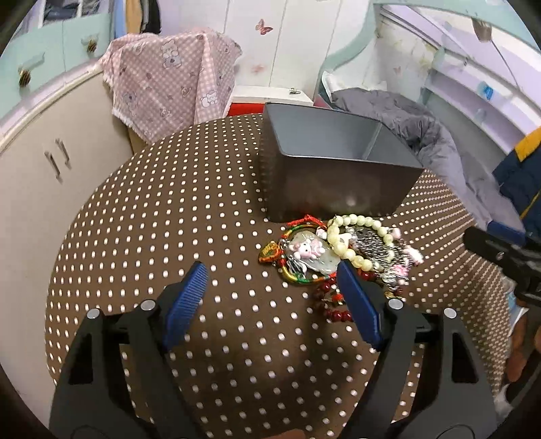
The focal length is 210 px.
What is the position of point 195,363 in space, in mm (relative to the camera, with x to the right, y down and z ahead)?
(-46, 93, 94)

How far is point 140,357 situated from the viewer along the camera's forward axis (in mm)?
41

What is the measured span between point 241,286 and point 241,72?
63.49 inches

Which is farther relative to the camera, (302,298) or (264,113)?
(264,113)

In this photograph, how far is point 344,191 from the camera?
0.159 metres

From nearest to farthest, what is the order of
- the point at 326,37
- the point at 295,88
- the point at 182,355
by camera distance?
1. the point at 182,355
2. the point at 326,37
3. the point at 295,88

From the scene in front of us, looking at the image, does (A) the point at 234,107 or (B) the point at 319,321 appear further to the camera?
(A) the point at 234,107

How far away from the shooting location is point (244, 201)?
0.613 feet

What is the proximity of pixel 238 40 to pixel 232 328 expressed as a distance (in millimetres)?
1638

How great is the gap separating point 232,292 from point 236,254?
0.030 meters

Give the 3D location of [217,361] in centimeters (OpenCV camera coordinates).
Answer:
(-3.3, 9.2, 9.8)

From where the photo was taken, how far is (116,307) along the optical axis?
4.08 inches

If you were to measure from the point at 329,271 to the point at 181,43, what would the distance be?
3.026 feet

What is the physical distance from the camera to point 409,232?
0.624 ft

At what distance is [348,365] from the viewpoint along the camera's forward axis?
10.3cm

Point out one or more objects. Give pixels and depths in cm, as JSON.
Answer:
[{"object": "grey tin box", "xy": [338, 162], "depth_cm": 13.5}]

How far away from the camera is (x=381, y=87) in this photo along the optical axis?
57.44 inches

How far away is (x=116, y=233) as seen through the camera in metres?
0.142
